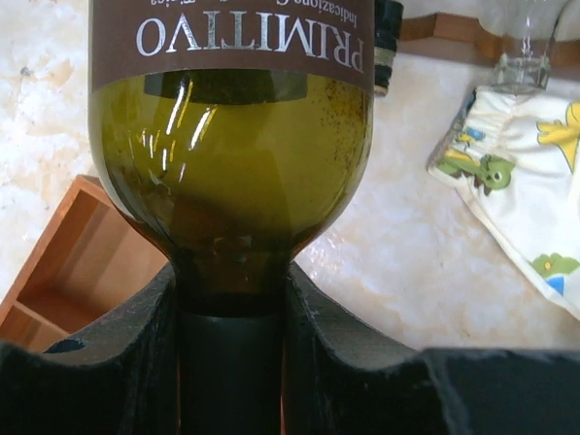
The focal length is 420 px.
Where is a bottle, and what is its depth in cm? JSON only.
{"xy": [232, 66], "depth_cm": 9.2}
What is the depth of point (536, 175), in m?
0.26
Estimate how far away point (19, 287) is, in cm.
25.8
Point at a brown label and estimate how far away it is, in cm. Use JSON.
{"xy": [278, 19], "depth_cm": 9.3}
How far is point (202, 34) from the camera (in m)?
0.09
